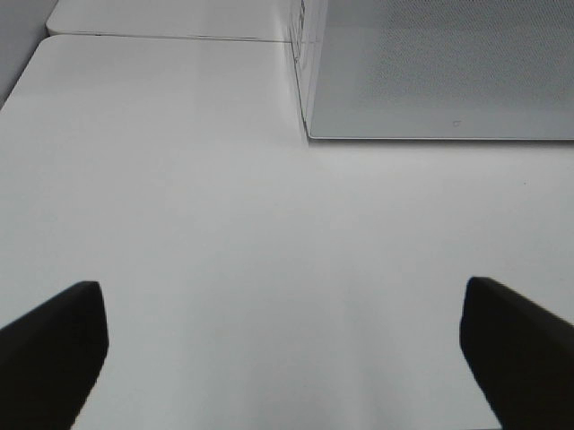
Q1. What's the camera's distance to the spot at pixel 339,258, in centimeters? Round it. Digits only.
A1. 41

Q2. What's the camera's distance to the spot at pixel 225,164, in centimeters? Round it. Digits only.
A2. 48

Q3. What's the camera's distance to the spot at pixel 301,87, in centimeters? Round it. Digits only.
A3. 53

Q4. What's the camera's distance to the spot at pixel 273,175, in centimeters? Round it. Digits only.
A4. 48

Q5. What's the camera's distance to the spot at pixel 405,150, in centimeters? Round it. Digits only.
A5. 51

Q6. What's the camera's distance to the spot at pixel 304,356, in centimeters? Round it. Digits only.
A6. 34

